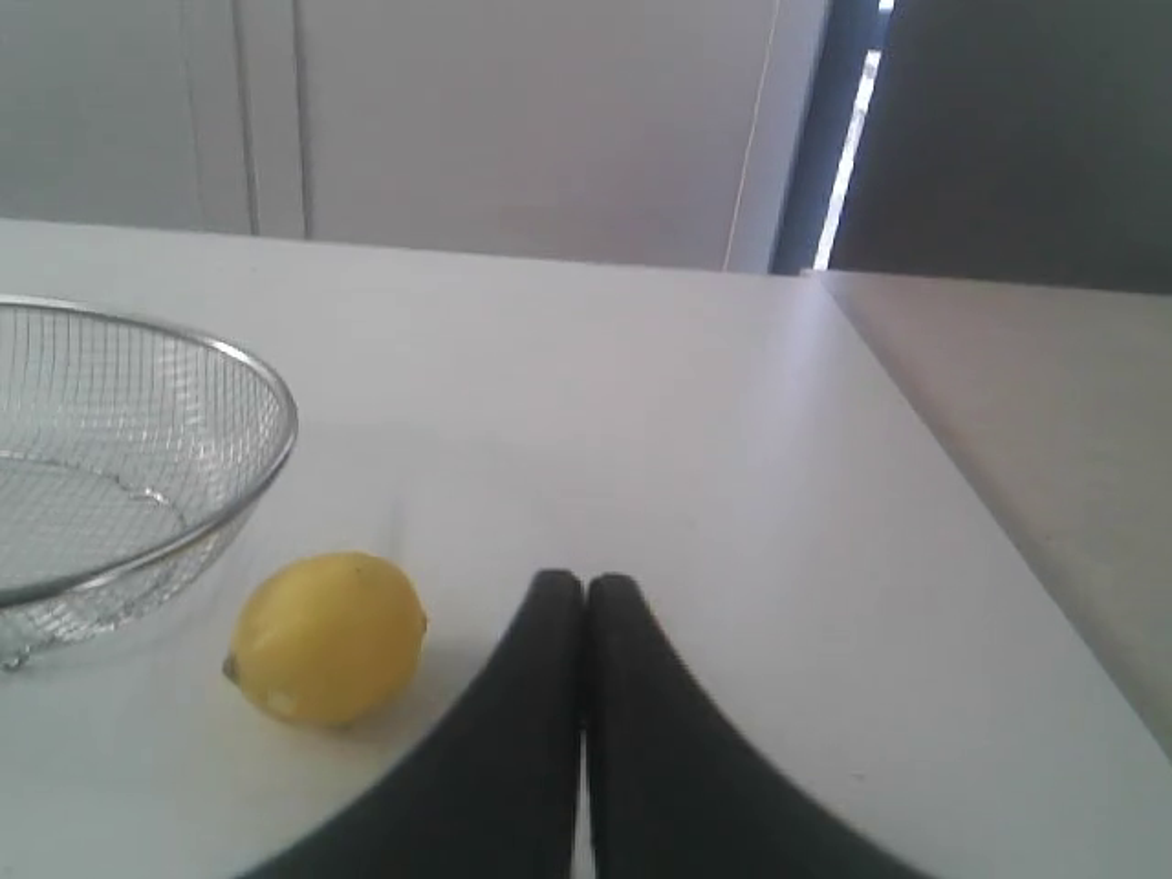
Q: Along the viewing direction, how far away is the basket, in cm?
A: roughly 39.5cm
Q: Along the viewing direction, how far away is the lemon, in cm?
A: roughly 28.9cm
Q: Say how far the lemon near (326, 634) is from the basket near (257, 385). [cm]
A: roughly 14.6cm
Q: Find the true width of the lemon. [cm]
A: roughly 6.1cm
